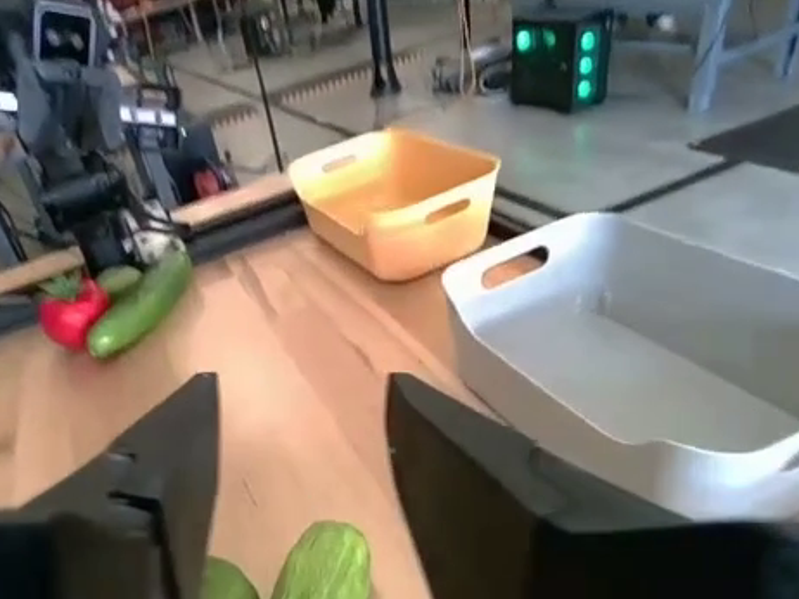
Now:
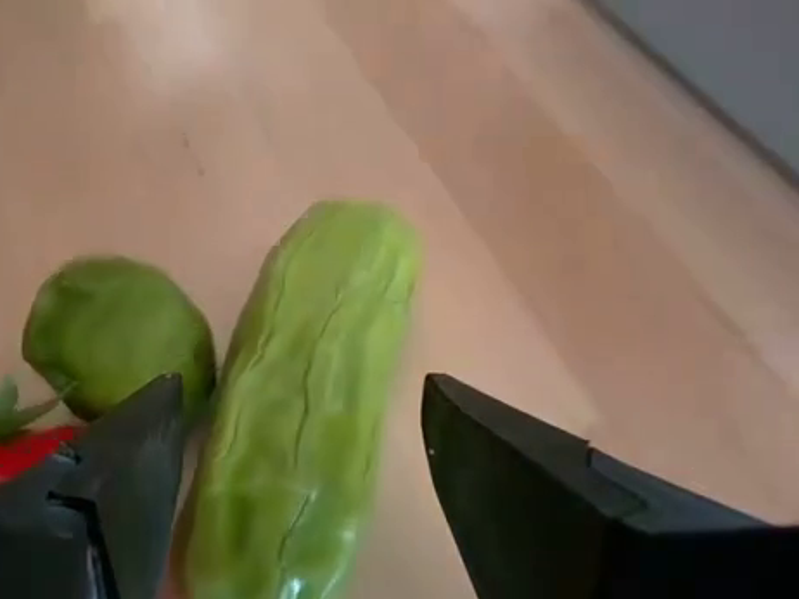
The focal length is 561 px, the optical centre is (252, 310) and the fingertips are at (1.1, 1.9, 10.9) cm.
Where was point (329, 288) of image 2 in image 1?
[317, 569]
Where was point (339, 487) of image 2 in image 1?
out of view
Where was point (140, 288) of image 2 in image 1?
[225, 570]
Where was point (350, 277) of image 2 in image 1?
[328, 563]
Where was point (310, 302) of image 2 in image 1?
[308, 577]
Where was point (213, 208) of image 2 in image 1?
[261, 525]
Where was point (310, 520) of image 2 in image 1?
out of view
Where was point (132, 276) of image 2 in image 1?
[221, 564]
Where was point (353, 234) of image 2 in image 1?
[330, 539]
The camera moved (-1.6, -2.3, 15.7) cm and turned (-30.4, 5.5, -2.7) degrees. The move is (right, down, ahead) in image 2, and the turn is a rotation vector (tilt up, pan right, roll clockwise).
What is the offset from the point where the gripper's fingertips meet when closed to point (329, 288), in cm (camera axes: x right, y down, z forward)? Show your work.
Same point in image 1: (317, 569)
Lens distortion: small
Corrected for the turn = (317, 569) rotated by (30.4, -5.5, 2.7) degrees = (254, 255)
Parallax in x = 254 - 329 = -75 px
Pixels from centre = 254 - 252 = 2 px
Depth = (focal length · move right - pixels from centre · move ahead) / parallax = (561 · (-1.6) - 2 · 15.7) / (-75) = (-897.6 - 31.4) / (-75) = -929 / (-75) = 12.4 cm
Right of the camera = (x - centre x) · depth / focal length = (329 - 252) · 12.4 / 561 = 1.7 cm
Down from the camera = (y - centre y) · depth / focal length = (288 - 310) · 12.4 / 561 = -0.5 cm
Offset = (right, down, depth) - fingertips = (1.7, -0.5, 12.4) - (1.1, 1.9, 10.9) = (0.6, -2.4, 1.5) cm
Between the fingers? no
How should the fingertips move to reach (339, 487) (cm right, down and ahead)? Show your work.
Same point in image 1: out of view, so can't triangulate
Estimated depth ≈ 10.8 cm
Right of the camera = (x - centre x) · depth / focal length = (339 - 252) · 10.8 / 561 = 1.7 cm
Down from the camera = (y - centre y) · depth / focal length = (487 - 310) · 10.8 / 561 = 3.4 cm
Offset = (right, down, depth) - fingertips = (1.7, 3.4, 10.8) - (1.1, 1.9, 10.9) = (0.6, 1.5, -0.1) cm
Between the fingers? maybe
